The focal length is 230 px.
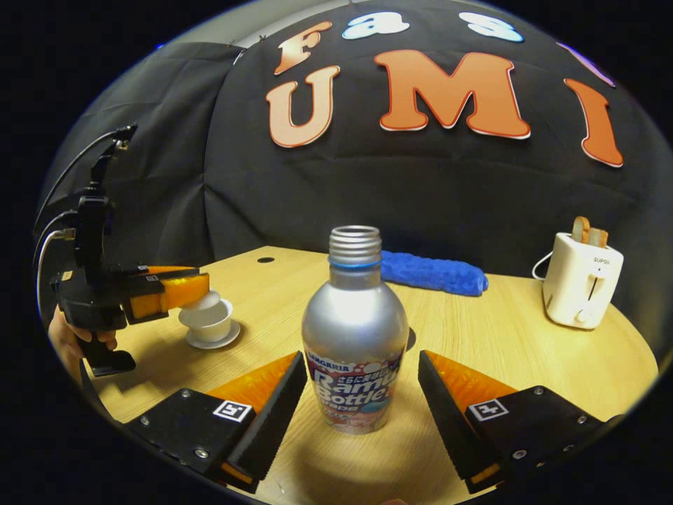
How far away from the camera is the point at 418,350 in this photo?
0.275 meters

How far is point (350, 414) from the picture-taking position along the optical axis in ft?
0.403

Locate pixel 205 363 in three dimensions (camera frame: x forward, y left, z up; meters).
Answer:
(0.240, 0.191, -0.172)

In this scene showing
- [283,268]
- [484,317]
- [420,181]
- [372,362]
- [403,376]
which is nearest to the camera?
[372,362]

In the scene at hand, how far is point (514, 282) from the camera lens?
443 millimetres

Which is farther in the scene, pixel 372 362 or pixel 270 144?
pixel 270 144

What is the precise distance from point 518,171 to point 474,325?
15.63 inches

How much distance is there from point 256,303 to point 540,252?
68.1 centimetres

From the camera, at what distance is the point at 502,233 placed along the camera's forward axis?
0.438m

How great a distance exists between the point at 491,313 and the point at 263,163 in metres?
0.806

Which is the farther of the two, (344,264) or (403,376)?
(403,376)

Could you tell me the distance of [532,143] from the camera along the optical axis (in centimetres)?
29.9

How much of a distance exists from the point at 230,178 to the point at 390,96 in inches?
25.90

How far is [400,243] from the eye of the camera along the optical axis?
1.926 feet

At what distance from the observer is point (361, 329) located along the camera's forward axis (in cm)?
10.3

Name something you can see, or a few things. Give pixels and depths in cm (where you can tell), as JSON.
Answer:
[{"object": "silver water bottle", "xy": [353, 330]}, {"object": "white teacup", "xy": [210, 324], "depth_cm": 26.2}]

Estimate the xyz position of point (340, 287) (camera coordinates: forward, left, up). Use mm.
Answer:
(114, -2, -21)

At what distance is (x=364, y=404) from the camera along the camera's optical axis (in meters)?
0.118
